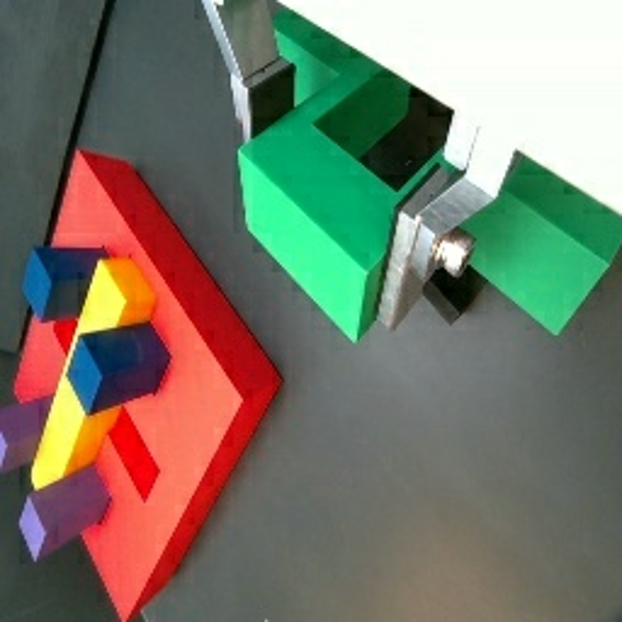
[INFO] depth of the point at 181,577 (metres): 0.38
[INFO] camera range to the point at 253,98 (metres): 0.14
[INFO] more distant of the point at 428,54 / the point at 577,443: point at 577,443
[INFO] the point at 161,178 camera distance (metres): 0.36
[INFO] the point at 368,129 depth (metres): 0.19
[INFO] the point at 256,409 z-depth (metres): 0.29
